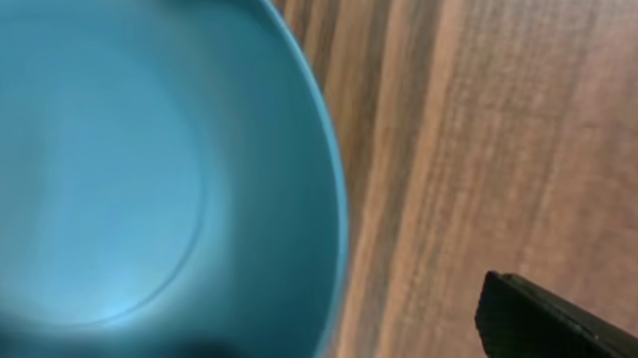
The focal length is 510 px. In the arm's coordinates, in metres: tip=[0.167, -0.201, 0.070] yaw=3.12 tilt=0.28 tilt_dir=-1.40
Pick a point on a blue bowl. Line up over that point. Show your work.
Blue bowl: pixel (35, 108)
Where the gripper would land: (259, 181)
Gap right in the picture ≈ -0.078 m
Gap up in the picture ≈ 0.021 m
Picture right, in the arm's axes = (cos(yaw), sin(yaw)) = (cos(3.12), sin(3.12)) = (-1.000, 0.022)
Picture up, in the arm's axes = (-sin(yaw), cos(yaw)) = (-0.022, -1.000)
Move = gap right · picture right + gap up · picture up = -0.078 · (-1.000, 0.022) + 0.021 · (-0.022, -1.000) = (0.078, -0.023) m
Target = tip + move = (0.167, -0.201) + (0.078, -0.023) = (0.245, -0.224) m
Length of the move = √(0.078² + (-0.023)²) = 0.081 m
Already lined up (within 0.02 m)? 0.081 ≥ 0.02, so no
